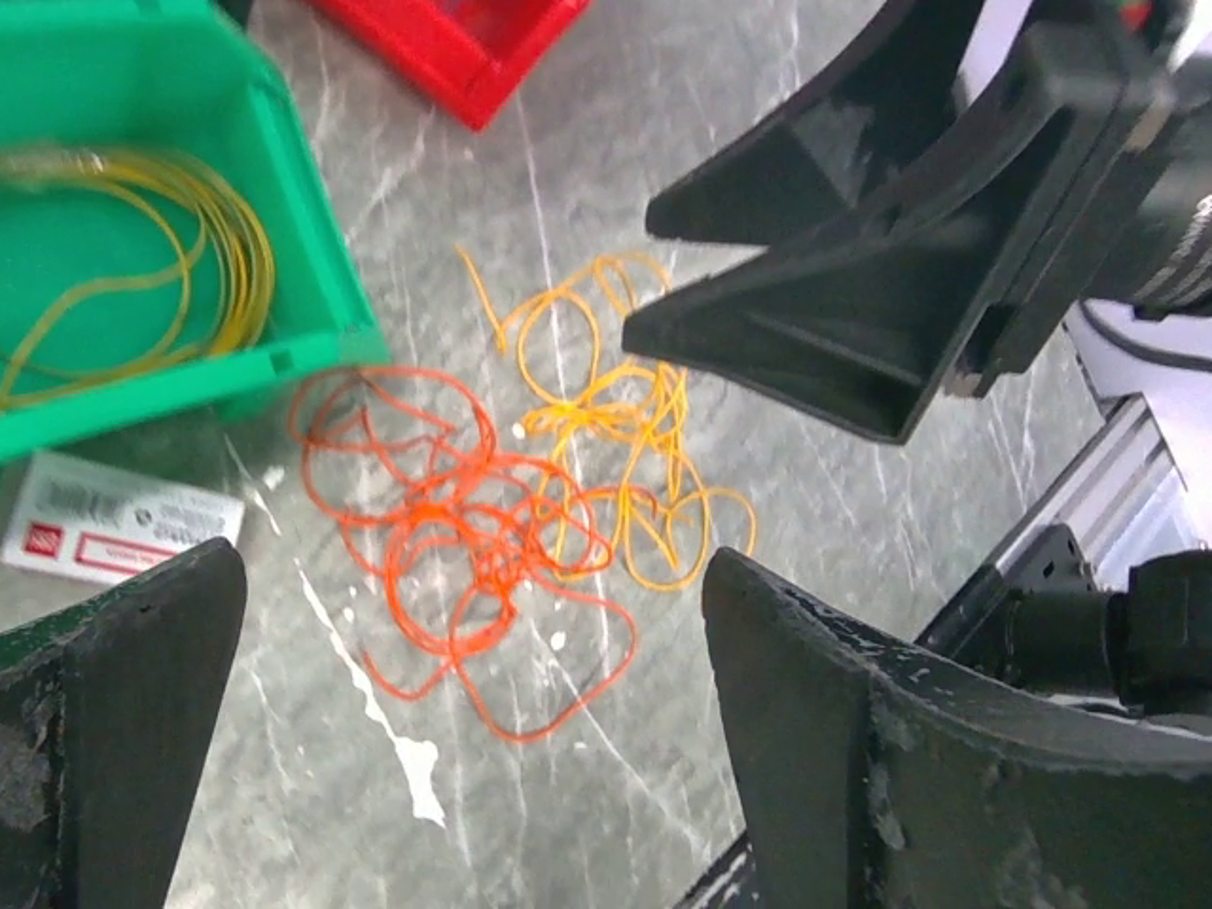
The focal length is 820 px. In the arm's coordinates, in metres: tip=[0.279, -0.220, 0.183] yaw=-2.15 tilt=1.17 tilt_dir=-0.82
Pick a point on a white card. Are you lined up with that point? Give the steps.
White card: pixel (101, 521)
Where the gripper would land if lowered vertically: (248, 597)
Error right in the image ~ -0.053 m
Error up in the image ~ 0.020 m
Image right, in the arm's axes = (cos(yaw), sin(yaw)) = (cos(-2.15), sin(-2.15)) = (-0.547, -0.837)
Image up, in the arm's axes = (-sin(yaw), cos(yaw)) = (0.837, -0.547)
Move = error right * image right + error up * image up = -0.053 * (-0.547, -0.837) + 0.020 * (0.837, -0.547) = (0.046, 0.033) m
New position = tip + move = (0.279, -0.220) + (0.046, 0.033) = (0.325, -0.187) m
Length of the move = sqrt(0.046**2 + 0.033**2) = 0.057 m
Lined up (within 0.02 m)? 0.057 >= 0.02, so no
